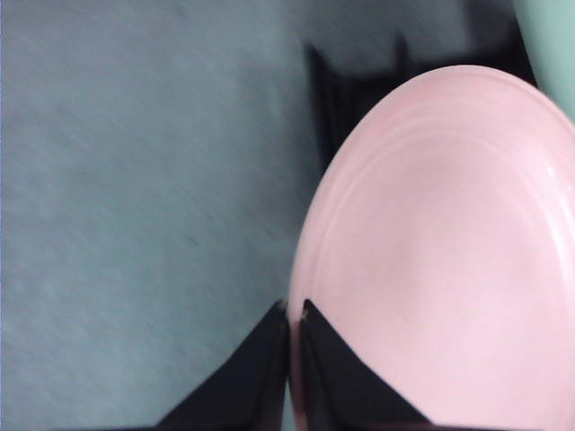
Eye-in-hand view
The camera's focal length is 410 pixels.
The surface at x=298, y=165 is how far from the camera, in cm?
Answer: Approx. 38.0 cm
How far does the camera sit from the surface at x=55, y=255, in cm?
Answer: Approx. 39.6 cm
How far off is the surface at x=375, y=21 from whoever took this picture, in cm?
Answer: Approx. 39.5 cm
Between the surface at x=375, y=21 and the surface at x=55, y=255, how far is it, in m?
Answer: Approx. 0.382 m
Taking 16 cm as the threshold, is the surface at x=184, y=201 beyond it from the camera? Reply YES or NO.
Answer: YES
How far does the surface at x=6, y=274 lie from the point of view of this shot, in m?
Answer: Approx. 0.399 m
